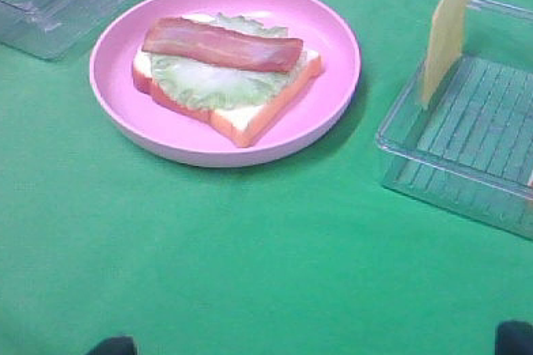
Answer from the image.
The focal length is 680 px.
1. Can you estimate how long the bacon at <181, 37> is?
0.120 m
